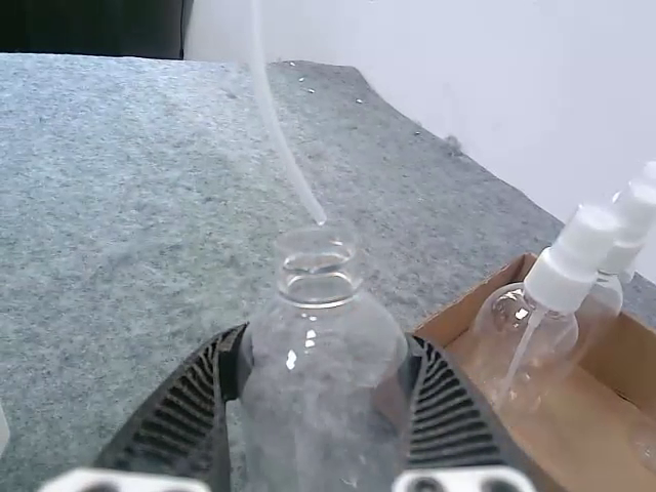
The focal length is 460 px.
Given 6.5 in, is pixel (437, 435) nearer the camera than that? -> yes
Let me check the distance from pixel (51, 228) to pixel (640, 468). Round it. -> 15 in
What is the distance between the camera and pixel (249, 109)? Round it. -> 20 in
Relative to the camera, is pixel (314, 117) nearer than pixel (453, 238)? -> no
